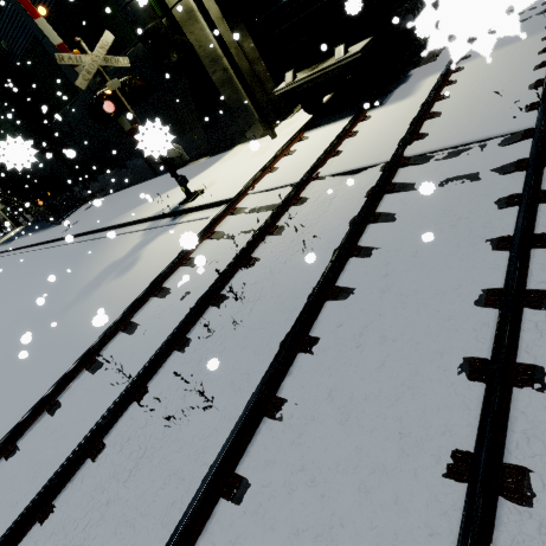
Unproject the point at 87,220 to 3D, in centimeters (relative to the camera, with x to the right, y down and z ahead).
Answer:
(-966, -277, 1943)

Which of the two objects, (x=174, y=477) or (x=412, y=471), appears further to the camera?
(x=174, y=477)

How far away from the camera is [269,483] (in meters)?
3.45

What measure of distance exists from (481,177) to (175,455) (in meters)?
5.15

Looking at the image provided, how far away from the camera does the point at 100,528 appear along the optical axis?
4.21 metres

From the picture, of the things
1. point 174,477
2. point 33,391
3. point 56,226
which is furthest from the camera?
point 56,226

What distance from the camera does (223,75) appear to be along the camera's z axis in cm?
1230

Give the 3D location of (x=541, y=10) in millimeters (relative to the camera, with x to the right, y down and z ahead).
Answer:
(6578, -6452, 8756)

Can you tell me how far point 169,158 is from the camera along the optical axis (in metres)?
11.0

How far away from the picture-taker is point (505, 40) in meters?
8.31

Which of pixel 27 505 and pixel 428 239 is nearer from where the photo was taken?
pixel 428 239

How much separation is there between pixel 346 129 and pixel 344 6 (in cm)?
320

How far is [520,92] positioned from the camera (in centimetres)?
610

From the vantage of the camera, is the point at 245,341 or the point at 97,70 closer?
the point at 245,341

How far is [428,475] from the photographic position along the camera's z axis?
9.32ft

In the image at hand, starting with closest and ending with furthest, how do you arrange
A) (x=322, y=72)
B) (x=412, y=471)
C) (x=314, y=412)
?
1. (x=412, y=471)
2. (x=314, y=412)
3. (x=322, y=72)

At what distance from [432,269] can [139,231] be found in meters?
11.2

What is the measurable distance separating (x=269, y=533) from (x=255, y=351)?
6.52ft

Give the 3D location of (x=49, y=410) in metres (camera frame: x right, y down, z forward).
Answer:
(-3.70, 2.23, 6.47)

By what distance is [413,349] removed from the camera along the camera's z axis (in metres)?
3.68

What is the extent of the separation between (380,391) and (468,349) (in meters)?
0.84

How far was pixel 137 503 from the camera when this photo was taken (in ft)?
13.5

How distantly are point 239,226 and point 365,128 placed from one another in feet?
12.4
